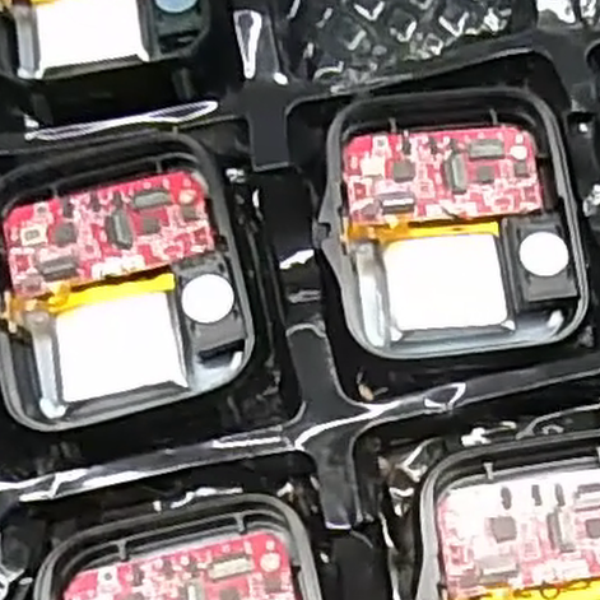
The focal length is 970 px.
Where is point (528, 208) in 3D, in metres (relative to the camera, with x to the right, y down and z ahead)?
(0.036, -0.014, 0.149)

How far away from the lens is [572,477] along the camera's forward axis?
0.130m

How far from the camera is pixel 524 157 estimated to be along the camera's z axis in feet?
0.497

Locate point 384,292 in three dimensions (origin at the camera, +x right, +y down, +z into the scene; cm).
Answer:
(1.3, -0.1, 14.9)

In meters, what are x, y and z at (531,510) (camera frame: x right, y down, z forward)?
(0.032, 0.029, 0.130)

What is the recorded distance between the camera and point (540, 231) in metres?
0.145

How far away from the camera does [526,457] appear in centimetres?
13.3

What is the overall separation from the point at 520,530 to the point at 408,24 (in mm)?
90

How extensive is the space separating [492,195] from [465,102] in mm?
17

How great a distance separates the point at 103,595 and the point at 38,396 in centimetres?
3.2

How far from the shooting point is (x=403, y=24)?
17.0 centimetres

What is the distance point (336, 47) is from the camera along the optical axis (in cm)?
17.0

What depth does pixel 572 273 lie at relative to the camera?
0.465 ft

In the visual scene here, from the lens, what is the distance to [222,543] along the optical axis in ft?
0.445

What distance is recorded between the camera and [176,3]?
17.1cm

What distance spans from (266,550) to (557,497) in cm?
4.1
